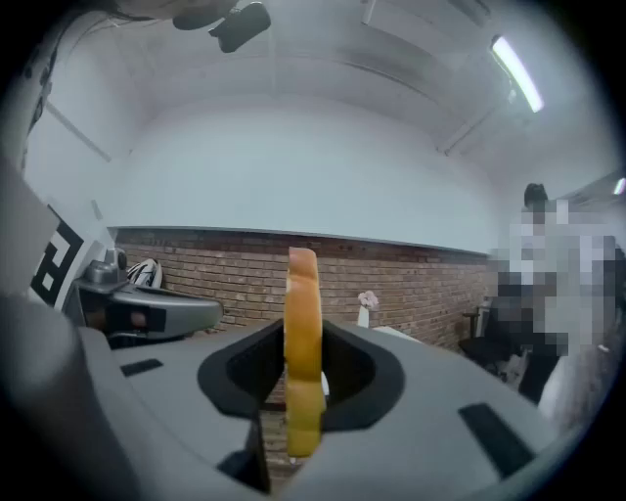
Which is closer to the camera if you compare point x=188, y=244 and point x=407, y=182?
point x=188, y=244
Which is closer to the camera if you compare point x=423, y=162 and point x=328, y=255?
point x=328, y=255
Which is closer to the camera if you compare point x=444, y=225 and point x=273, y=212?
point x=273, y=212
Point x=333, y=315 is how far from the camera, in metres?
about 0.997 m
what is distance between point x=423, y=162 and point x=444, y=225
(Unit: metres)
about 0.720 m
